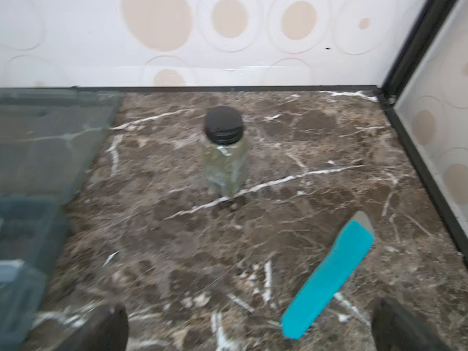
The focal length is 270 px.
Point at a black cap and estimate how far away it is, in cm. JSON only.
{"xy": [224, 125], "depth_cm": 26.7}
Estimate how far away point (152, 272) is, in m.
0.281
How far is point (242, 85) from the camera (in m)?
0.497
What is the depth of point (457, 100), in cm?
39.6
